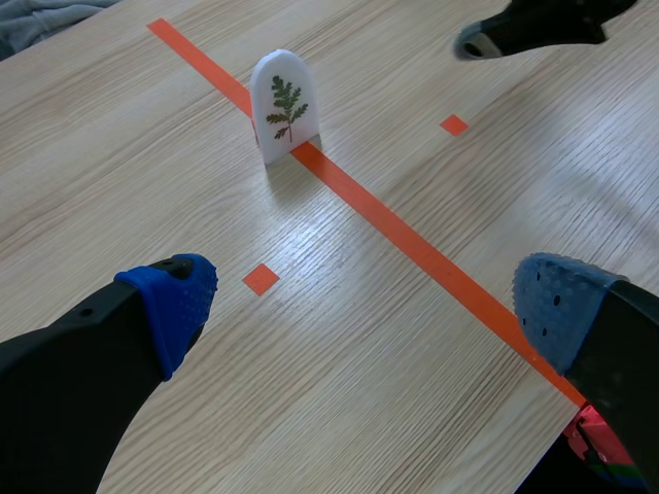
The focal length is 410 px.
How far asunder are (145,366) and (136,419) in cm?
21.0

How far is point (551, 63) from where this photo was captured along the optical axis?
1.261 ft

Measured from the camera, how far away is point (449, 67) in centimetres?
38.7

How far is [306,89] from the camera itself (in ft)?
1.011

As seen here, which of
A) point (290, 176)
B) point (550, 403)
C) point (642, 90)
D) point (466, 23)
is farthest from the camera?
point (466, 23)

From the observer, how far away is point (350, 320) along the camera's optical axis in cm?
28.2

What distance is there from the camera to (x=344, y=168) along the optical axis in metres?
0.340

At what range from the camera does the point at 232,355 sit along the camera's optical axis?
276mm

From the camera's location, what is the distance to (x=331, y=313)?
0.936ft

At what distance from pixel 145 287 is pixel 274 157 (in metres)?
0.274

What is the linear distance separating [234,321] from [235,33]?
0.313 meters

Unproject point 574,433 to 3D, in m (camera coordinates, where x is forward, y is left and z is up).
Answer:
(0.251, -0.151, -0.112)

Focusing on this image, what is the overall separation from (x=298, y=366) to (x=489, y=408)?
0.411ft

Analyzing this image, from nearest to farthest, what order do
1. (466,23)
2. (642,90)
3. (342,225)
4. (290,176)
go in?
(342,225) < (290,176) < (642,90) < (466,23)

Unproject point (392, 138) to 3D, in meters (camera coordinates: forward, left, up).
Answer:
(0.352, -0.052, 0.102)

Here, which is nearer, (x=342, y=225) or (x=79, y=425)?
(x=79, y=425)

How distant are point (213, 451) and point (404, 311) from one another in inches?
6.02

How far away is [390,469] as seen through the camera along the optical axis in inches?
9.51

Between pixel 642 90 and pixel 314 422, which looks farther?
pixel 642 90

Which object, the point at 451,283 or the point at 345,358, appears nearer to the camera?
the point at 345,358

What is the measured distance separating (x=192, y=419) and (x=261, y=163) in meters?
0.206

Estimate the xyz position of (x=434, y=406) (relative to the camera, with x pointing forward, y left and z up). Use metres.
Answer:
(0.256, -0.064, -0.096)

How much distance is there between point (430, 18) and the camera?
42.0 centimetres
